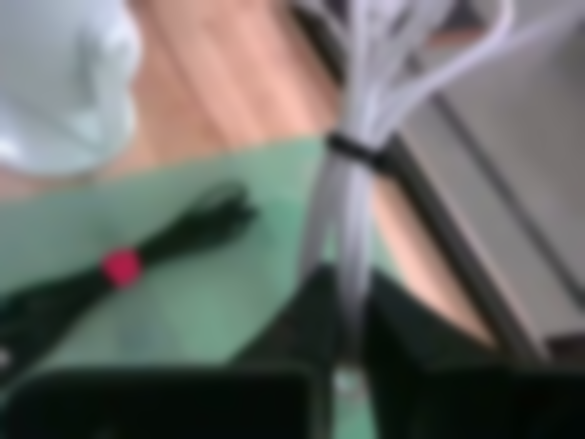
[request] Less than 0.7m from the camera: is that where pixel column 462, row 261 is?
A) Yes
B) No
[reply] A)
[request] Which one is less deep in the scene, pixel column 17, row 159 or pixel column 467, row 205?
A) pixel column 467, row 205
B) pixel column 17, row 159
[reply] B)
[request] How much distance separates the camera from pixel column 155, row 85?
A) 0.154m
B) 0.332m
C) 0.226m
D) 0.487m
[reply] B)
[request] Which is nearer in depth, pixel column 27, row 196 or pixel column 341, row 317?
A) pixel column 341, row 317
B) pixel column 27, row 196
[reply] A)
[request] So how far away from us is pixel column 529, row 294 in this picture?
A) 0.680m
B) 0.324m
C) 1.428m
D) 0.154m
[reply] C)
